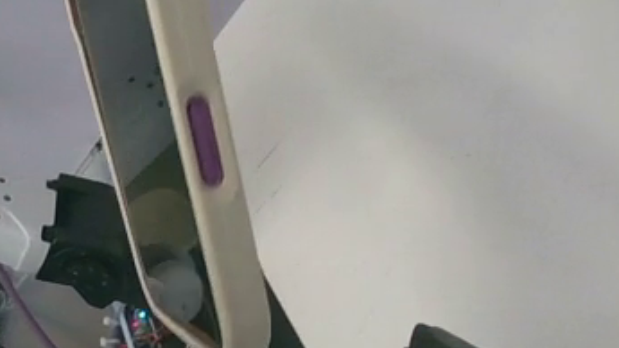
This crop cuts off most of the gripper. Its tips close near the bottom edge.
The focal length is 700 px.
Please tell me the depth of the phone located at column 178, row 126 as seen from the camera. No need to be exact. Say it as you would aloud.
fourteen centimetres
